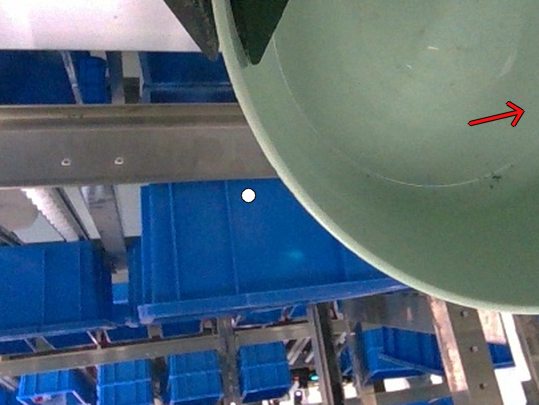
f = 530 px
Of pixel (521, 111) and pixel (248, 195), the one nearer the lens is pixel (521, 111).
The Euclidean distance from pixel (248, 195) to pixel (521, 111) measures 54.9 cm.
